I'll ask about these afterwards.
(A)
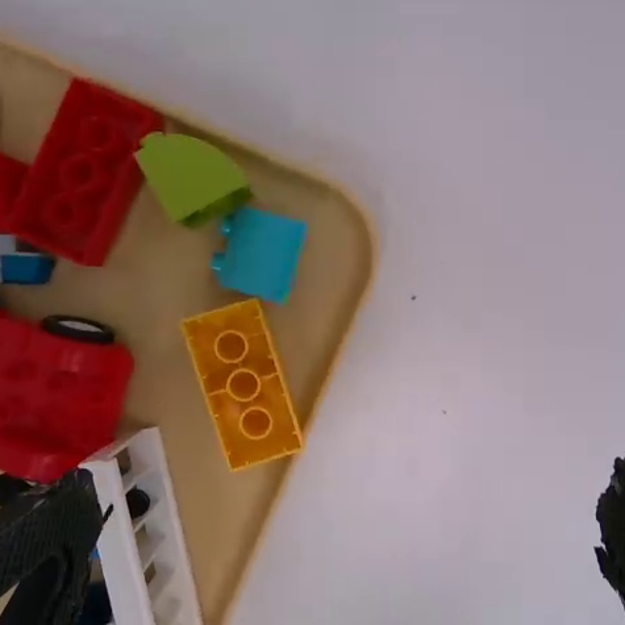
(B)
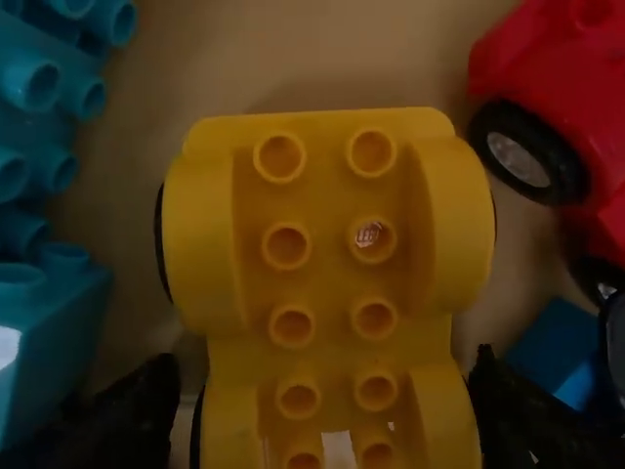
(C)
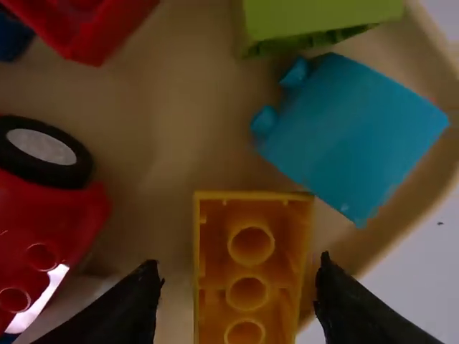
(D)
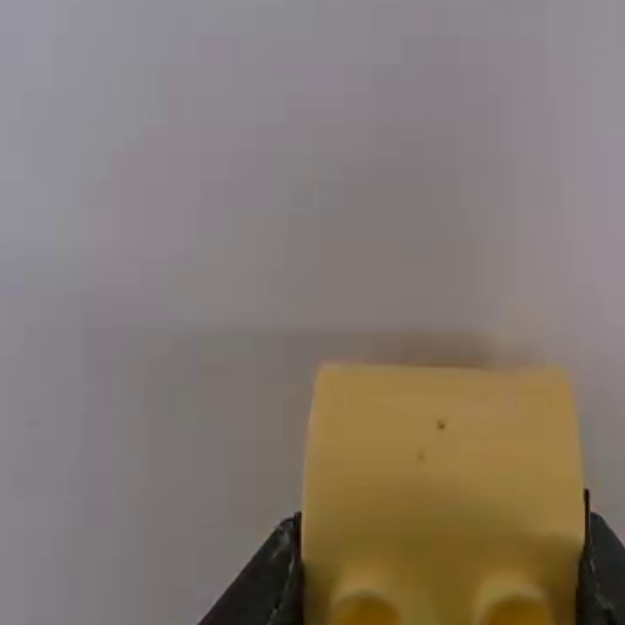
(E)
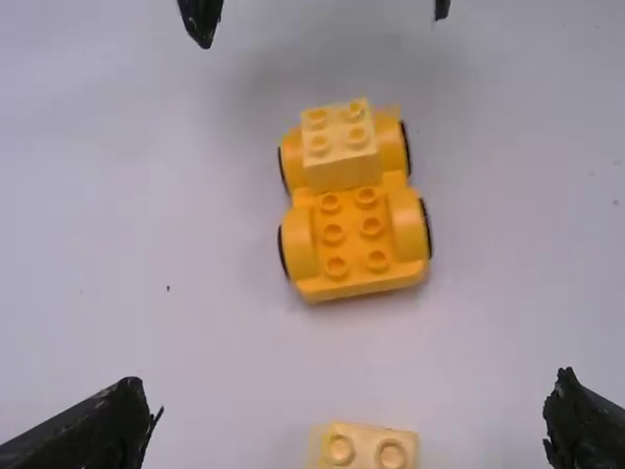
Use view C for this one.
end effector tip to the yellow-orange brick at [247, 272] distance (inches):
0.6
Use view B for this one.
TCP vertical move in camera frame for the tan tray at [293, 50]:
up
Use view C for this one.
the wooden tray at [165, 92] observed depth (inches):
3.4
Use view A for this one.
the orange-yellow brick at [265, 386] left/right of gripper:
left
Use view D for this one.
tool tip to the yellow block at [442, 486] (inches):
0.7
